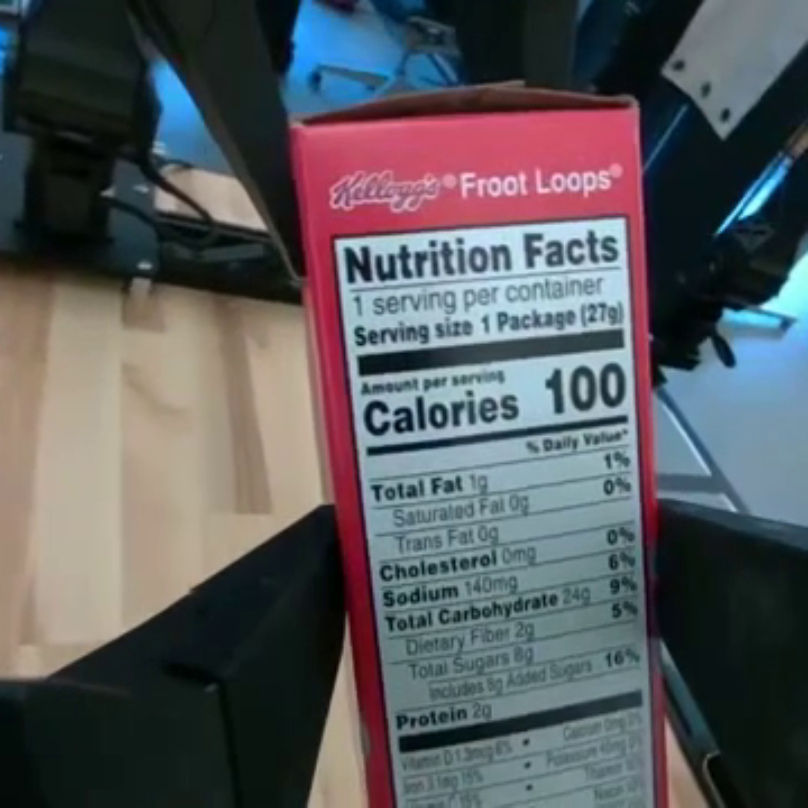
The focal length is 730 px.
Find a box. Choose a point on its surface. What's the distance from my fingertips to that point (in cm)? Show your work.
Where the fingertips would meet: at (493, 538), depth ≈ 11.0 cm
Box: at (472, 214), depth ≈ 9.1 cm
Ahead = object depth - fingertip depth = 9.1 - 11.0 = -1.9 cm
Right of the fingertips ≈ -0.4 cm
Down from the fingertips ≈ -4.4 cm
Distance = sqrt(ahead^2 + right^2 + down^2) = sqrt((-1.9)^2 + (-0.4)^2 + (-4.4)^2) = 4.8 cm
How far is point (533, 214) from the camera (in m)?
0.09
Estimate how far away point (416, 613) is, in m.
0.10
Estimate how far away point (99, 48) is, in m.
0.43
